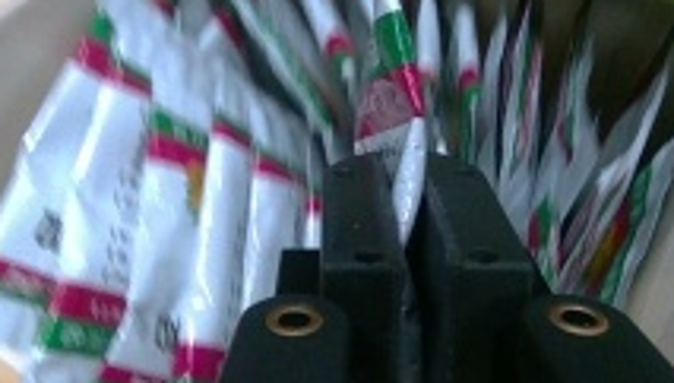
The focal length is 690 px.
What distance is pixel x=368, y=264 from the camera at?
7.9 cm.
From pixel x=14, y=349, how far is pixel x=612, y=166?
12.5 cm.
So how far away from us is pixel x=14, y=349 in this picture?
13.5 cm.
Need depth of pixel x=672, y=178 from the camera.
15.6 cm.
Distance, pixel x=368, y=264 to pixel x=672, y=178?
10.6 cm.
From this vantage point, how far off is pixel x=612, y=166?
14.1 cm.
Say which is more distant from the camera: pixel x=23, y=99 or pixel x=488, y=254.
Pixel x=23, y=99.
